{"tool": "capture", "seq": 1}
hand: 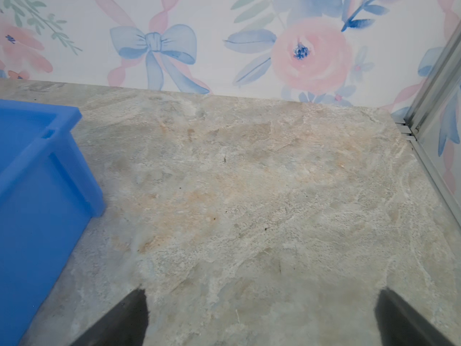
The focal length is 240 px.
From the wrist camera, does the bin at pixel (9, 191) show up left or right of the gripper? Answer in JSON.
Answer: {"result": "left"}
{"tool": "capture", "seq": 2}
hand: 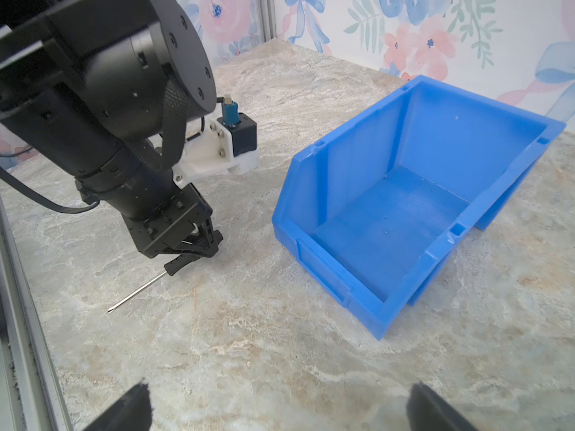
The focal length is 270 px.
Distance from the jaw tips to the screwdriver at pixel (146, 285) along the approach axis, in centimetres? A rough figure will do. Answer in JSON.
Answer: {"result_cm": 22}
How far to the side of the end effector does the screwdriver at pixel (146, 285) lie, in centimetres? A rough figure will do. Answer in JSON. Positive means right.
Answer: {"right_cm": -16}
